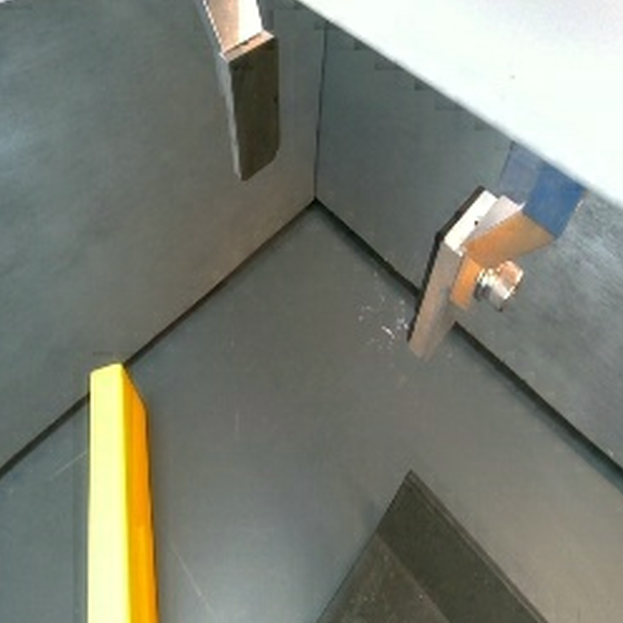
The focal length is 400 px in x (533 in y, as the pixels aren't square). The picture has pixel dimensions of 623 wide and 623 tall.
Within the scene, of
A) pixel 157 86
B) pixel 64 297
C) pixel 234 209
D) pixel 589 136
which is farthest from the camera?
pixel 234 209

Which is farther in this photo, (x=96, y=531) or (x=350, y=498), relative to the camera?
(x=350, y=498)

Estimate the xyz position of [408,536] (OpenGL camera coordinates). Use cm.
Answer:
(6.1, -10.7, -24.9)

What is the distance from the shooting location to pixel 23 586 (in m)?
0.248

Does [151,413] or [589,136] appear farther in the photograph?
[151,413]

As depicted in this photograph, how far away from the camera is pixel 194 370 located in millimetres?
324

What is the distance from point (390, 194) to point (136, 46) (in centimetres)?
23.6

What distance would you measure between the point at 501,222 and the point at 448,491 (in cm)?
22.1

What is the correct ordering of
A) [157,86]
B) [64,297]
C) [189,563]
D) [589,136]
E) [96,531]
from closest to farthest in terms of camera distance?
[589,136], [96,531], [189,563], [64,297], [157,86]

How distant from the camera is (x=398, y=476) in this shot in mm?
286

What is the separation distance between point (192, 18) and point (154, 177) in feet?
0.359

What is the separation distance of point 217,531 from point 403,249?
9.28 inches

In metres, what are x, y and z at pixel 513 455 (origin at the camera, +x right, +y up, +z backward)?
(0.152, -0.081, -0.294)

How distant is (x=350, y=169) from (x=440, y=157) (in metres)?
0.087

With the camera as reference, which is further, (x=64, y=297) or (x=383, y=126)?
(x=383, y=126)

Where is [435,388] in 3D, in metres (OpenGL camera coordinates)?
(0.101, -0.047, -0.320)

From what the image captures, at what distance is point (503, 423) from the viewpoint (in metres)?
0.307

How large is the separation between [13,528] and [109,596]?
118mm

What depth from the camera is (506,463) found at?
291 mm

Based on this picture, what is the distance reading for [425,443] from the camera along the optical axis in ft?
0.977

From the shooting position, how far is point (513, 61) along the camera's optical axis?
0.207ft

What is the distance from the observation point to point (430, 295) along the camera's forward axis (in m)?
0.119

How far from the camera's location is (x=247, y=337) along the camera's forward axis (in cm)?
34.0
